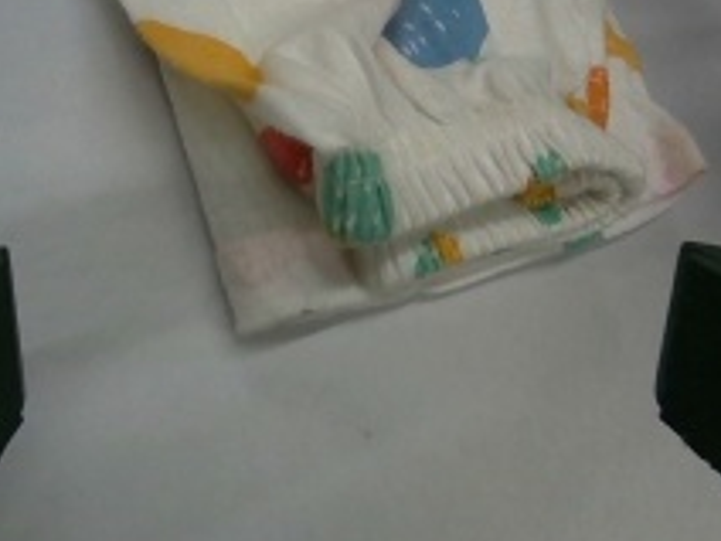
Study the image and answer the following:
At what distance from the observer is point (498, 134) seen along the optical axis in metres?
0.162

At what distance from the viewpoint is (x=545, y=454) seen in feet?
0.596

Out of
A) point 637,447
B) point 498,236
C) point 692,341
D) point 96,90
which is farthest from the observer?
point 637,447

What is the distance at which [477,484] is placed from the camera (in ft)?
0.549

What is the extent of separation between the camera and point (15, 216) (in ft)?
0.410

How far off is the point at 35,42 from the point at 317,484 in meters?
0.102

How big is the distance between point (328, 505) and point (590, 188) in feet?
0.315

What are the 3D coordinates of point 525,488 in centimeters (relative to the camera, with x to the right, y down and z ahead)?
(3.7, 4.9, 17.5)

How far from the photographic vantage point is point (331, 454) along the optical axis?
14.9cm

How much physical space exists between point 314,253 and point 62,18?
69mm

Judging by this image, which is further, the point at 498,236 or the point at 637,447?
the point at 637,447

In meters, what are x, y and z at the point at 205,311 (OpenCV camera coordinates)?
(-0.030, 0.008, 0.141)

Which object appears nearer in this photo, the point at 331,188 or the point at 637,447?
the point at 331,188

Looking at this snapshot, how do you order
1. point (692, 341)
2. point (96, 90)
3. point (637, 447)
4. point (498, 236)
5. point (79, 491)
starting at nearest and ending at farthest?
1. point (692, 341)
2. point (79, 491)
3. point (96, 90)
4. point (498, 236)
5. point (637, 447)

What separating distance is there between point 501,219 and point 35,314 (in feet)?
0.336

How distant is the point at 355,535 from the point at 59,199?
0.281 ft

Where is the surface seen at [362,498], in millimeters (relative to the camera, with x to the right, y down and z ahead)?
(0, 45, 150)

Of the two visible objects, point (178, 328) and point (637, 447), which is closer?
point (178, 328)

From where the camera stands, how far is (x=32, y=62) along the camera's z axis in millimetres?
134

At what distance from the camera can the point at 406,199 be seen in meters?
0.142

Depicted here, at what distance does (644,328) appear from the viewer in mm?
217

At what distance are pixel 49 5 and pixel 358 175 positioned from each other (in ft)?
0.237

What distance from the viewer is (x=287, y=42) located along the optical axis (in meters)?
0.145
